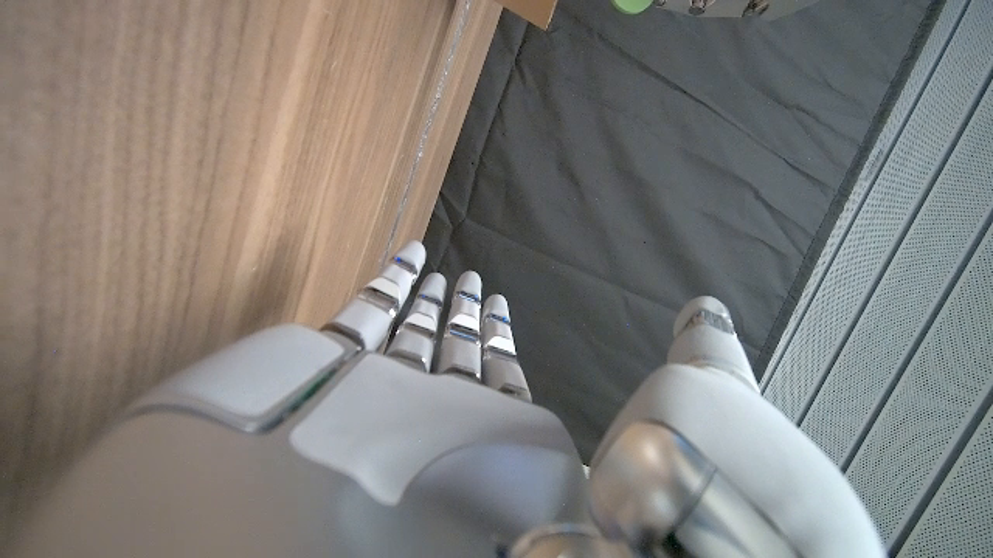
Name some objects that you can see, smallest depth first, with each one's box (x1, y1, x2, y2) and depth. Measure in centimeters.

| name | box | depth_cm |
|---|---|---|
| wooden panel | [0, 0, 500, 535] | 11.1 |
| dark grey fabric sheet | [425, 0, 931, 459] | 68.6 |

